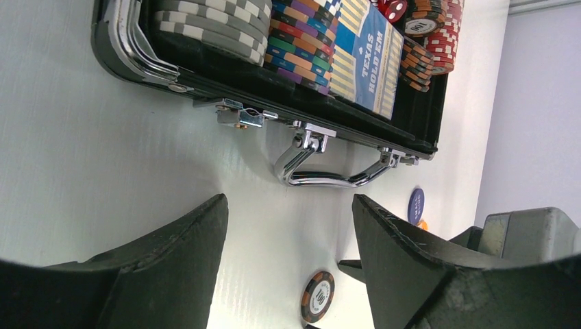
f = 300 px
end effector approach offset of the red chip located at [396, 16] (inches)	5.4
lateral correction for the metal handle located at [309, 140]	right
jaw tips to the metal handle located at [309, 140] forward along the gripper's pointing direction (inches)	1.0
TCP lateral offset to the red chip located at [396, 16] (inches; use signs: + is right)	3.1
